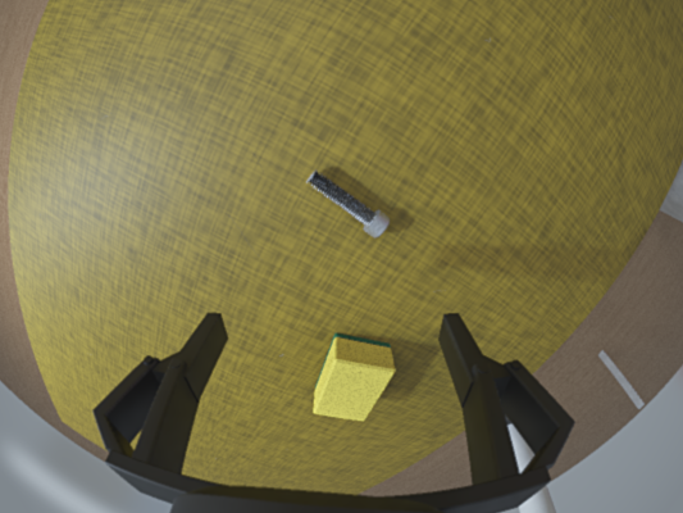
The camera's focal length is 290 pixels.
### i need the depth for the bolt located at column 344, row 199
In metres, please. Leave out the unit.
0.200

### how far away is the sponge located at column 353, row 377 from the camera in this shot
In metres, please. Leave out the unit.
0.244

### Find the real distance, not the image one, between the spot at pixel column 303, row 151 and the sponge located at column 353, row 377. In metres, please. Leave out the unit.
0.190

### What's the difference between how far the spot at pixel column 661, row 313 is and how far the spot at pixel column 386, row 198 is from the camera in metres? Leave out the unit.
0.968

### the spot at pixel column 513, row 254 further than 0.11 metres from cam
Yep

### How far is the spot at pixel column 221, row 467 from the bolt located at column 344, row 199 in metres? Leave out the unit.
0.547

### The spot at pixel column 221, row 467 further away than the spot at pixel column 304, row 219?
Yep

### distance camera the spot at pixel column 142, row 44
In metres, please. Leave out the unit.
0.154

